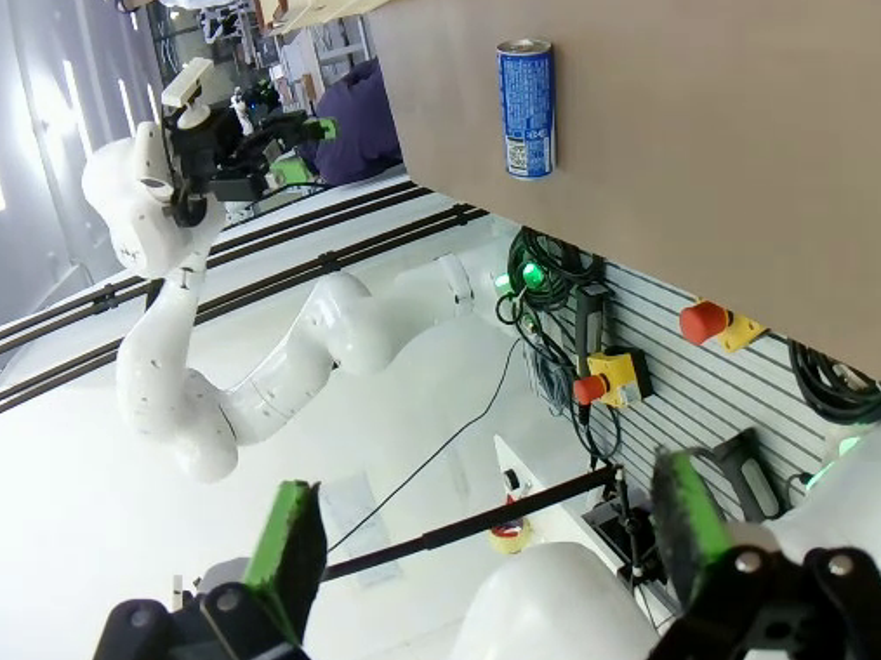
width of the can: 4.9 cm
the can z distance from camera: 56.5 cm
